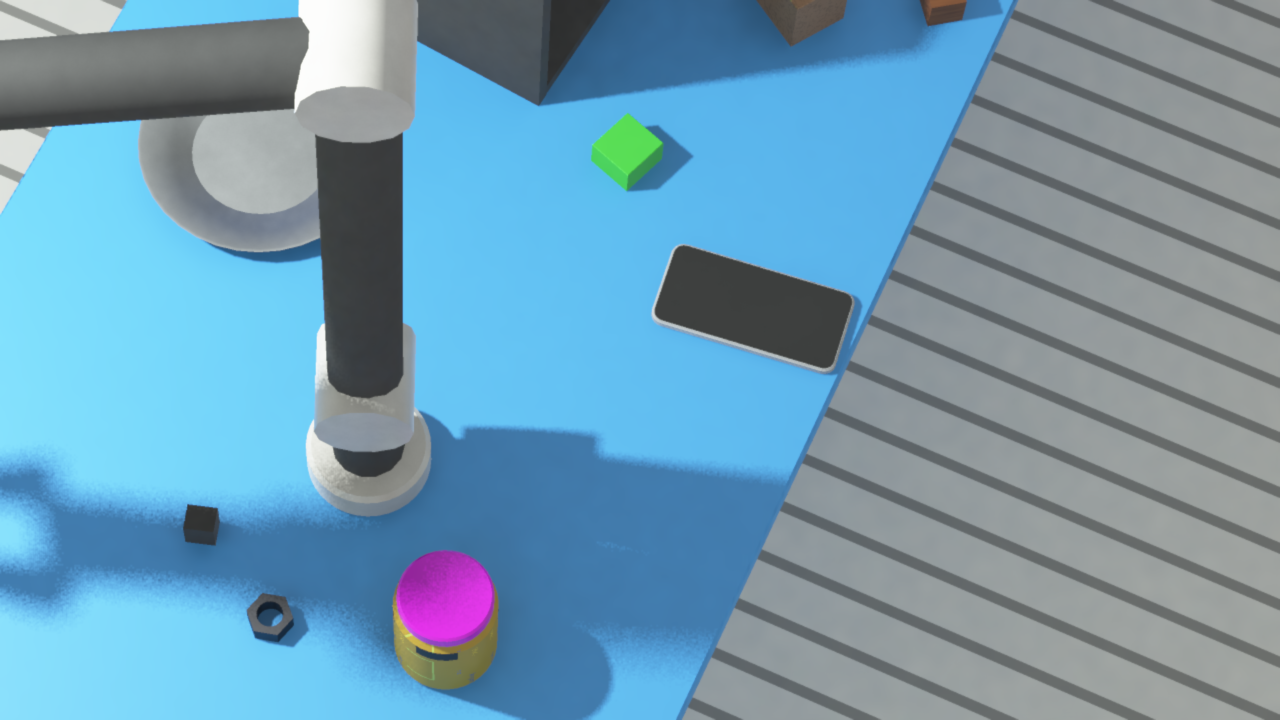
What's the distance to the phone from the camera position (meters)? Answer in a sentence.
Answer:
The camera is 2.92 m from the phone.
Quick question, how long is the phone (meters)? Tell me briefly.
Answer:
Maybe 0.16 m.
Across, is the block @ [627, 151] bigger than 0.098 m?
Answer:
no
